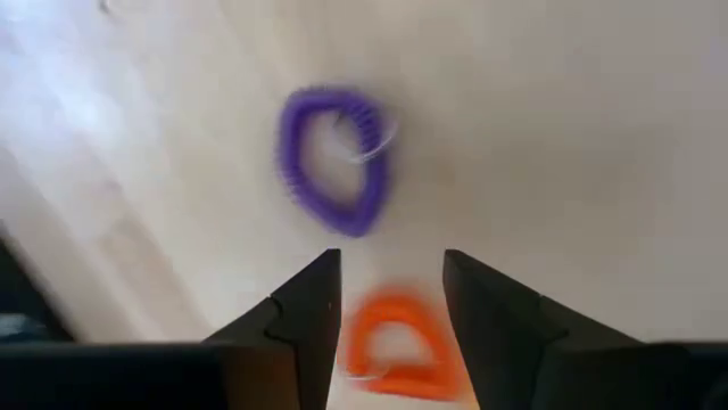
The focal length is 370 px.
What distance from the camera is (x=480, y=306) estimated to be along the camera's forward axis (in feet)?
0.266

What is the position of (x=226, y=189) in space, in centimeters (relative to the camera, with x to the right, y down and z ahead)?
(-5.7, -0.6, 15.6)

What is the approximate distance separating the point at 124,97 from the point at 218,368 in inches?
6.42

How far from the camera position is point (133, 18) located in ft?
0.476

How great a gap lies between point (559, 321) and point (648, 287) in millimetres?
86

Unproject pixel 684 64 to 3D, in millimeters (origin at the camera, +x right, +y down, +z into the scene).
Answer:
(92, -39, 104)

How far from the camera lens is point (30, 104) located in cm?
17.1

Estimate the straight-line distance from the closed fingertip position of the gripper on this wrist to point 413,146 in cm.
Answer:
4.5

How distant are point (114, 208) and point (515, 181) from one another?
0.585ft

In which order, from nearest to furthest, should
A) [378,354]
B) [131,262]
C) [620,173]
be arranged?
[620,173]
[378,354]
[131,262]

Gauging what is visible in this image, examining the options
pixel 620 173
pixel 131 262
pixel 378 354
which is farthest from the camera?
pixel 131 262

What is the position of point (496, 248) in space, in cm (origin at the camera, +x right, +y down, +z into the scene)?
(4.9, 1.7, 13.3)

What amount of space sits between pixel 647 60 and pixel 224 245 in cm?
16.7

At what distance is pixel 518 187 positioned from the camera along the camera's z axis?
0.411ft

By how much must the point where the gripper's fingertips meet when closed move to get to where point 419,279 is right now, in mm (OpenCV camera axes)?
(12, 11, 35)

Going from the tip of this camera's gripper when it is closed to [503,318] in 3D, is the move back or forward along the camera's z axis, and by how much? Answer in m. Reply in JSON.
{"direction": "back", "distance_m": 0.038}

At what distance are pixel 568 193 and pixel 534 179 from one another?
1.2cm

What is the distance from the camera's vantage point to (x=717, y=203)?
112 millimetres

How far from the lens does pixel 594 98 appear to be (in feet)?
0.368

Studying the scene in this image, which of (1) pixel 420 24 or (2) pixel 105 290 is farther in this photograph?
(2) pixel 105 290

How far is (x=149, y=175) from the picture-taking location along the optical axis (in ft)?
0.540

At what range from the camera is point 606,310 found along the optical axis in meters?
0.129

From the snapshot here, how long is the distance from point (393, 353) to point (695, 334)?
107mm

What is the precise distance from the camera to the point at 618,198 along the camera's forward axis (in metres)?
0.118

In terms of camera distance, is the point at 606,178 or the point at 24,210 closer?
the point at 606,178

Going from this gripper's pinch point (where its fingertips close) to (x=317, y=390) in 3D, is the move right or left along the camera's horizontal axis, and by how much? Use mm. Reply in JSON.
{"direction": "left", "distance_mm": 20}

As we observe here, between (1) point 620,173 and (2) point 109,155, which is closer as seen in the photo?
(1) point 620,173
